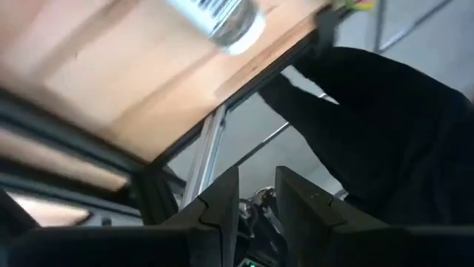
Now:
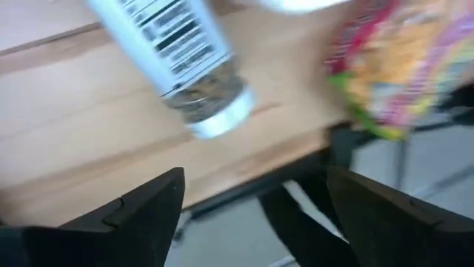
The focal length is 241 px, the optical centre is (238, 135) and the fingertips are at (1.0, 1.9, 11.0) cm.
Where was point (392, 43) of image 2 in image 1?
out of view
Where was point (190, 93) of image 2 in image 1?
[224, 28]
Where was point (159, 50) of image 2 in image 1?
[202, 4]
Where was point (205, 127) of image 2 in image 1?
[233, 49]
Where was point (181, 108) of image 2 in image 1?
[218, 40]
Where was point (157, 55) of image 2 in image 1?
[201, 8]
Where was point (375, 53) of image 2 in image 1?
out of view
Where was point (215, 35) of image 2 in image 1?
out of view
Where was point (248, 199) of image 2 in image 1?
[256, 89]
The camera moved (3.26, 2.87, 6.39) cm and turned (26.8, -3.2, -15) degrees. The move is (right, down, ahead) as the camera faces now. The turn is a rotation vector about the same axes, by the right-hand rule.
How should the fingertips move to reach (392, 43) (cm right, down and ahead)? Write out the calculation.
Same point in image 1: out of view, so can't triangulate
Estimated depth ~ 14.6 cm
Right of the camera ~ 9.5 cm
Down from the camera ~ -5.7 cm
From the fingertips = (right, down, depth) - fingertips = (9.5, -5.7, 14.6) - (1.0, 1.9, 11.0) = (8.5, -7.6, 3.6) cm
Is that point where the fingertips would close? no
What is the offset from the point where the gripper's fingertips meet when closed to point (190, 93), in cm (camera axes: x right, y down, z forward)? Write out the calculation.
Same point in image 1: (224, 28)
Lens distortion: small
Corrected for the turn = (224, 28) rotated by (-26.8, 3.2, 15) degrees = (250, 148)
Disparity in x = 250 - 190 = 60 px
Pixels from centre = 250 - 238 = 12 px
Depth = (focal length * move right - pixels from centre * move ahead) / disparity = (241 * 3.26 - 12 * 6.39) / 60 = (785.66 - 76.68) / 60 = 708.98 / 60 = 11.8 cm
Right of the camera = (x - centre x) * depth / focal length = (190 - 238) * 11.8 / 241 = -2.4 cm
Down from the camera = (y - centre y) * depth / focal length = (93 - 135) * 11.8 / 241 = -2.1 cm
From the fingertips = (right, down, depth) - fingertips = (-2.4, -2.1, 11.8) - (1.0, 1.9, 11.0) = (-3.4, -4.0, 0.8) cm
Is that point where the fingertips would close? no
